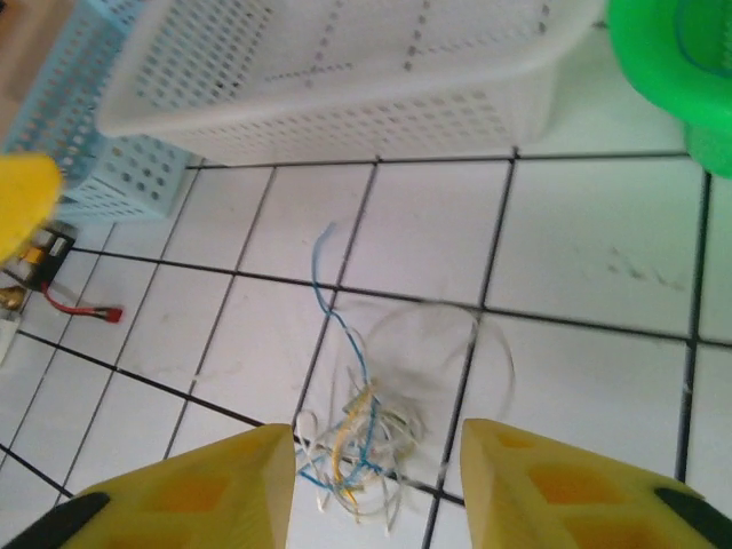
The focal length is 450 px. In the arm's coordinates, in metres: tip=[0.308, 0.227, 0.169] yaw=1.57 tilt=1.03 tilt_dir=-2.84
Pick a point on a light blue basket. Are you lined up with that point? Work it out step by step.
Light blue basket: at (120, 180)
Spot straight below the gripper: (521, 486)
Error right in the image ≈ -0.277 m
Error up in the image ≈ 0.245 m
Image right, in the arm's axes = (cos(yaw), sin(yaw)) = (cos(1.57), sin(1.57)) = (0.001, 1.000)
Image up, in the arm's axes = (-sin(yaw), cos(yaw)) = (-1.000, 0.001)
Move = error right × image right + error up × image up = -0.277 × (0.001, 1.000) + 0.245 × (-1.000, 0.001) = (-0.245, -0.277) m
Goal = tip + move = (0.308, 0.227) + (-0.245, -0.277) = (0.063, -0.050) m
Distance to move = √((-0.245)² + (-0.277)²) = 0.370 m
Lined up (within 0.02 m)? 0.370 ≥ 0.02, so no
